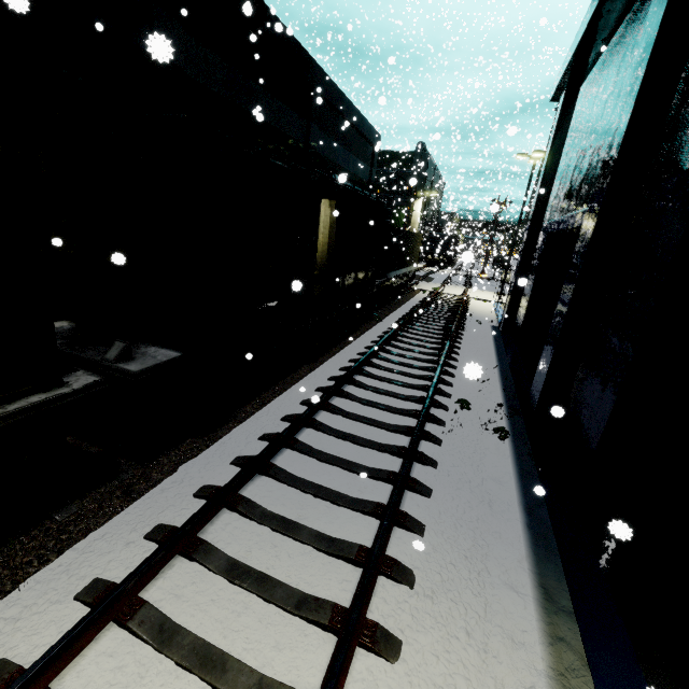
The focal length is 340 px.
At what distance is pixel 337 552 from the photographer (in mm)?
4051

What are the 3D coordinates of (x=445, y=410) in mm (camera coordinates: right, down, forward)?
(2316, 1523, 7926)

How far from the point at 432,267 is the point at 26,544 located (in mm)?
51169

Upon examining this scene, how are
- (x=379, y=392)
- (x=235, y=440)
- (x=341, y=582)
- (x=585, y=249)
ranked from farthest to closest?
(x=379, y=392) > (x=585, y=249) > (x=235, y=440) > (x=341, y=582)

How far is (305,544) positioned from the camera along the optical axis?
4176 mm

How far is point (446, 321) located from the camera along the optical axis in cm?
1712

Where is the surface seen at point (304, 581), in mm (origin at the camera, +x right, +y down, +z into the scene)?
(-438, 2575, 3736)

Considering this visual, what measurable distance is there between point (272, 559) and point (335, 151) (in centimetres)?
2168

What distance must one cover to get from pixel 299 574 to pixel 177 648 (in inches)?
49.8

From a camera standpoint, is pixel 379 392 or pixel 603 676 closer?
pixel 603 676

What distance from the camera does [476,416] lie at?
8.09 meters

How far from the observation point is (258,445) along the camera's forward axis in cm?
593

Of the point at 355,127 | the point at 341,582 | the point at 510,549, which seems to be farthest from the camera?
the point at 355,127

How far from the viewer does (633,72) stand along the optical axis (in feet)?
19.8

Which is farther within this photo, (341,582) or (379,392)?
(379,392)

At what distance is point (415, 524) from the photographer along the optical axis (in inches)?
181

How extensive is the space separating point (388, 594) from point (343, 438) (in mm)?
2870

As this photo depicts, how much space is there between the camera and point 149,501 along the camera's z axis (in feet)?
15.3

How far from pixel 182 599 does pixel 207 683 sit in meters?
0.81

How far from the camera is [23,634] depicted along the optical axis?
3.03 meters

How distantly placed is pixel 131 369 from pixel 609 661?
6438mm

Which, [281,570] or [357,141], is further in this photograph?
[357,141]

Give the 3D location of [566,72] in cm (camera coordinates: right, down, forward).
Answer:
(798, -976, 1237)
